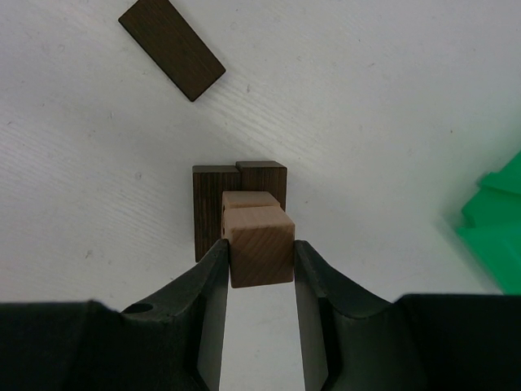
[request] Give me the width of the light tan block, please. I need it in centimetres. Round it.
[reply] ~3 centimetres.
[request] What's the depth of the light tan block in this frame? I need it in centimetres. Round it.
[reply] ~14 centimetres.
